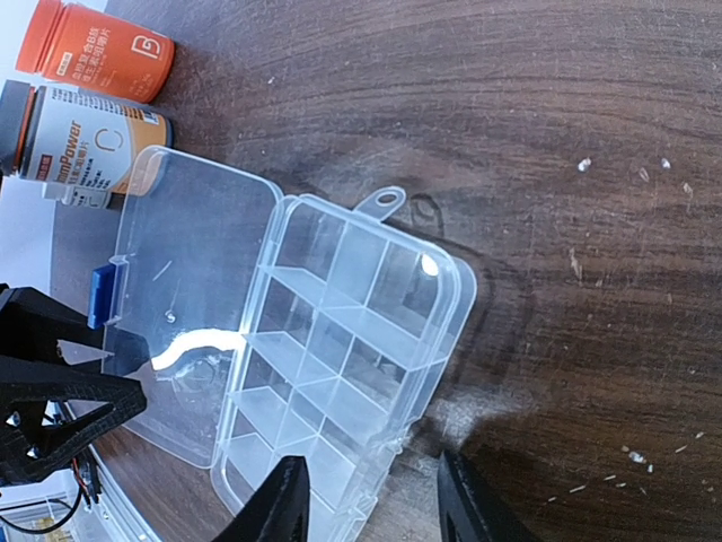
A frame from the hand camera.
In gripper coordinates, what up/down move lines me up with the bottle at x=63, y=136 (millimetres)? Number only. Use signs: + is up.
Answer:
91
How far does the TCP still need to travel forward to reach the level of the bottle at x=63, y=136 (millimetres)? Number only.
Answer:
94
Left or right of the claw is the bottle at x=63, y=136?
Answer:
left
